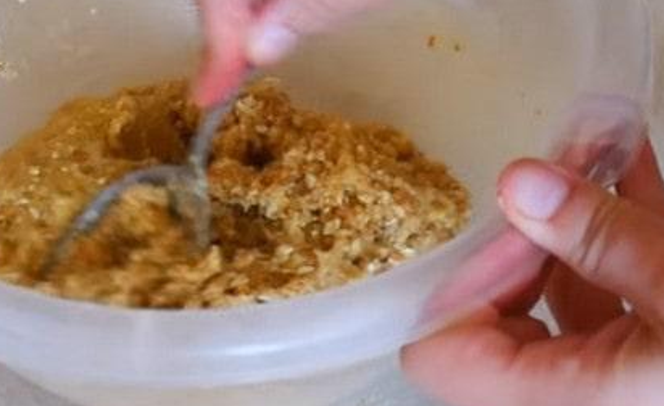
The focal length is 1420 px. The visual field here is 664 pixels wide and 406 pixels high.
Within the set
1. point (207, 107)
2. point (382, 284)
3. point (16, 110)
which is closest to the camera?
point (382, 284)

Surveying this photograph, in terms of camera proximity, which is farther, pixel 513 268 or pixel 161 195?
pixel 161 195

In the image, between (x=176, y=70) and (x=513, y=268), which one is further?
(x=176, y=70)

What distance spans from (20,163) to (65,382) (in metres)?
0.14

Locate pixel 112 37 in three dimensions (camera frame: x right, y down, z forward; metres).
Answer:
(-0.10, -0.07, 0.63)

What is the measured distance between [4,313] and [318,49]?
0.25 metres

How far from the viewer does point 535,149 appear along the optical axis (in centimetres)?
52

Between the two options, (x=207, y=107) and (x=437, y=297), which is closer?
(x=437, y=297)

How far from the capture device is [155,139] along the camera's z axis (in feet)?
1.90

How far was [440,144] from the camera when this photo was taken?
593mm

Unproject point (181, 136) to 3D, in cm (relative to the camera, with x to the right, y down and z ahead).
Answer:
(-6, -3, 58)

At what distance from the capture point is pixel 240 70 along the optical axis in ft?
1.49

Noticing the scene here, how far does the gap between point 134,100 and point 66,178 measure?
0.19 ft

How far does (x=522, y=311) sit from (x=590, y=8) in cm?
11

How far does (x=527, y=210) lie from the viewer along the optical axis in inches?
16.3

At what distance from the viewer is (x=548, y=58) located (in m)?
0.53

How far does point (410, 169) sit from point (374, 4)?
15 cm

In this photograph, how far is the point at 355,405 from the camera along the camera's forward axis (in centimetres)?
54

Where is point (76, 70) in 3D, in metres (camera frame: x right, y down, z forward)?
(-0.11, -0.06, 0.62)

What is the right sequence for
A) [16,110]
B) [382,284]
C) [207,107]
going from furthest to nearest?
[16,110] > [207,107] > [382,284]

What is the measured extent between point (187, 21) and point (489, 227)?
0.83 feet

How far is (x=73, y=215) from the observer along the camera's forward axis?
1.74ft

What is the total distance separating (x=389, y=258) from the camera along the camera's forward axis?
51 centimetres
